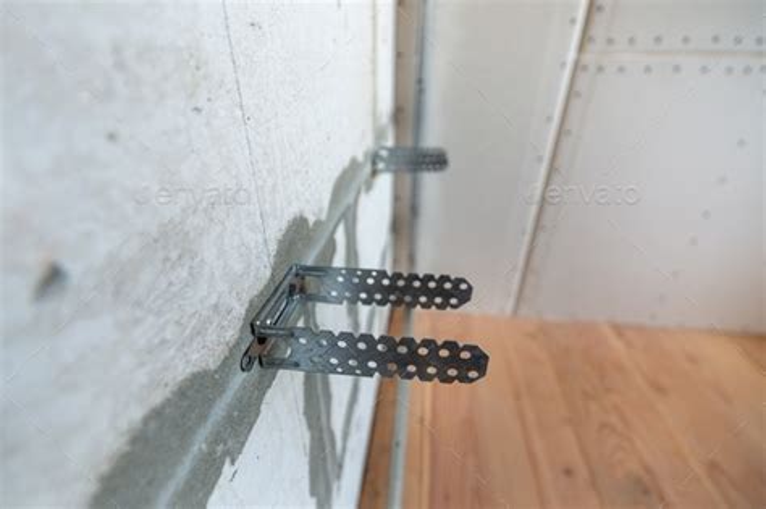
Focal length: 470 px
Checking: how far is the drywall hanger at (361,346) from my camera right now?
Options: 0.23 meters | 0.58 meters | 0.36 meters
0.23 meters
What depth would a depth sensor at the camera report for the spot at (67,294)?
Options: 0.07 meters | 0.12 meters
0.12 meters
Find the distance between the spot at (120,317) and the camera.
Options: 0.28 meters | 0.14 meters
0.14 meters
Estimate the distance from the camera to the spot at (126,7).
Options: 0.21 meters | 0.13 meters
0.13 meters
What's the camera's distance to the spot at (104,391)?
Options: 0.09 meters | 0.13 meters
0.13 meters
